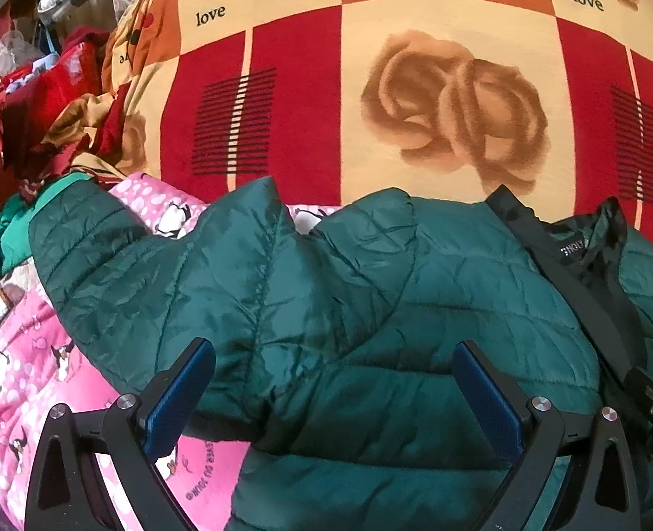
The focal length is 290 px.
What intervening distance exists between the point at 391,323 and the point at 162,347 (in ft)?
0.412

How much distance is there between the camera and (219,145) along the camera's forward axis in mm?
317

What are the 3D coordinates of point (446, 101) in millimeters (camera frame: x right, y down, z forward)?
(117, -163, 230)

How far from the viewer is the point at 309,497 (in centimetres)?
9.6

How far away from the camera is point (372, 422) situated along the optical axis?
11.6 centimetres

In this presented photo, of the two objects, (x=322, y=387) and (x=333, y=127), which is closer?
(x=322, y=387)

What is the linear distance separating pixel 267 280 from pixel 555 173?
0.966ft

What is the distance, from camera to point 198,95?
31.4cm

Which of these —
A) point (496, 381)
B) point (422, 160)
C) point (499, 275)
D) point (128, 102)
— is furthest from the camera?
point (128, 102)

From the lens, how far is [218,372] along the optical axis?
0.123 m

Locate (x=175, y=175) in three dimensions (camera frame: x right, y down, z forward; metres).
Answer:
(-0.210, -0.124, 0.342)

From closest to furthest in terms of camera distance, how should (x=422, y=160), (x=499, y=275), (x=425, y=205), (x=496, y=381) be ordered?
(x=496, y=381) < (x=499, y=275) < (x=425, y=205) < (x=422, y=160)

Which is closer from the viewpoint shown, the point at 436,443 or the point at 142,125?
the point at 436,443

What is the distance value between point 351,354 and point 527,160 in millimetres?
256

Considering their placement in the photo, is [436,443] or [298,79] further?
[298,79]

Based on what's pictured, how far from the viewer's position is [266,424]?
0.381ft

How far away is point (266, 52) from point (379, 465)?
1.347ft

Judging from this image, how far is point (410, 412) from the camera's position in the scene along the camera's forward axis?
0.387 feet

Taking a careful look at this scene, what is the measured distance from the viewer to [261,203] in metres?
0.173

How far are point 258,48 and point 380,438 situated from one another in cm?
41.0

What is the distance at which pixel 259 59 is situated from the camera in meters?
0.286

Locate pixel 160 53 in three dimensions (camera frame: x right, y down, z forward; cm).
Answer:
(-27.3, -34.3, 30.8)

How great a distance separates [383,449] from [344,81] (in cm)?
31.7
